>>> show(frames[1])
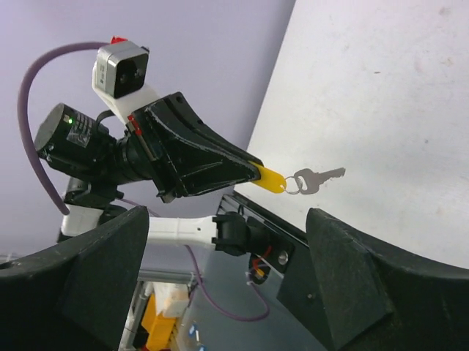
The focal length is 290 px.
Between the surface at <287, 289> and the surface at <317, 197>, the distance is 0.205 metres.
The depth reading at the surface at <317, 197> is 0.601 metres.
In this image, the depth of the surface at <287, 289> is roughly 0.605 metres.
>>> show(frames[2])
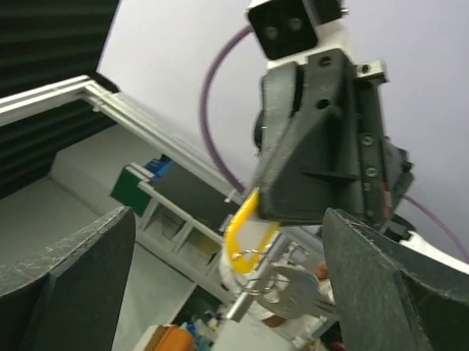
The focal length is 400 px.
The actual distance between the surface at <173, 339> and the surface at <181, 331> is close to 0.086 metres.
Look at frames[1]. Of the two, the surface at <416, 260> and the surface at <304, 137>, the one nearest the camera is the surface at <416, 260>.
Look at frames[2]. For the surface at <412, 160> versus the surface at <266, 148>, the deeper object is the surface at <412, 160>.
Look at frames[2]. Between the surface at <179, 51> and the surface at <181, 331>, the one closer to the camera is the surface at <179, 51>.
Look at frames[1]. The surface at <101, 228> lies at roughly 0.107 metres from the camera.
